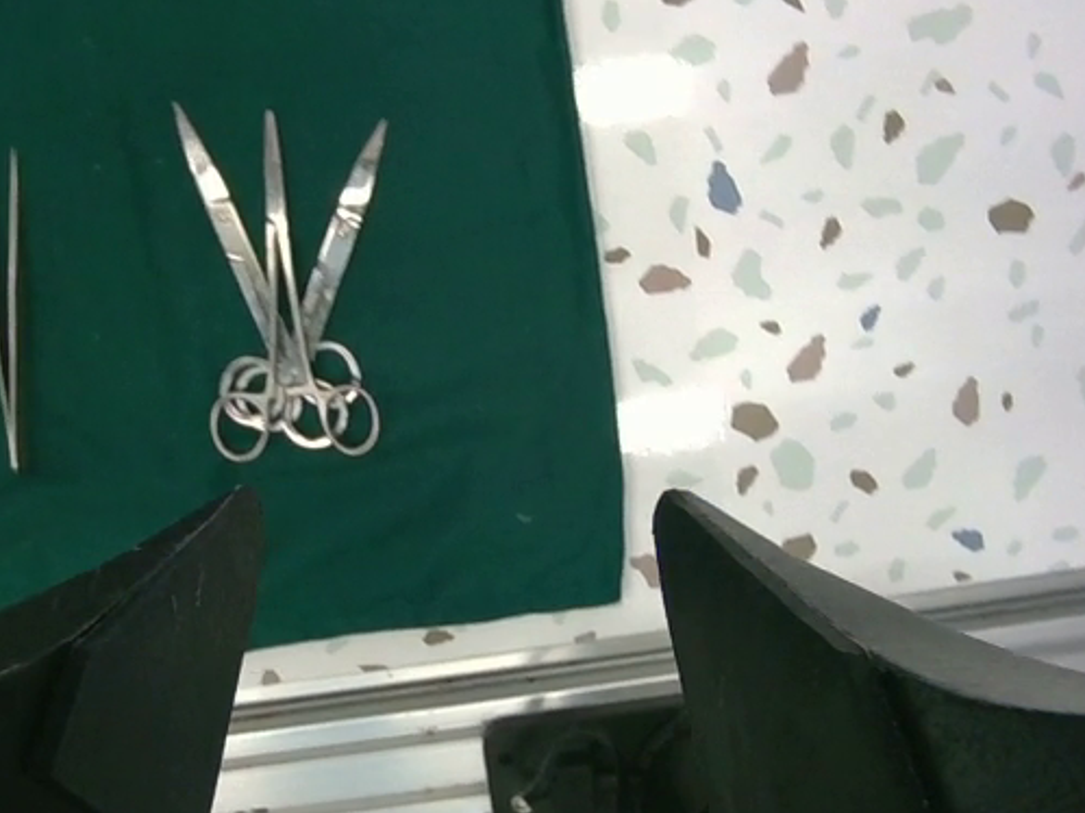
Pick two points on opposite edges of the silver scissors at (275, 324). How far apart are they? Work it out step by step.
Real size: about 11.8 cm
Edges: (273, 432), (279, 145)
Apparent size = sqrt((279 - 273)^2 + (432 - 145)^2) = 287 px
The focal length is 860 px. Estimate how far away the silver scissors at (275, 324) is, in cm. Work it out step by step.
Depth = focal length * real size / apparent size = 860 * 11.8 / 287 = 35.4 cm
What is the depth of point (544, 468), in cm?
36.9
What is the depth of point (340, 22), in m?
0.337
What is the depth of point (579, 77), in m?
0.343
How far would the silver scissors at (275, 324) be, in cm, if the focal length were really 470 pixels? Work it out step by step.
Depth = focal length * real size / apparent size = 470 * 11.8 / 287 = 19.3 cm
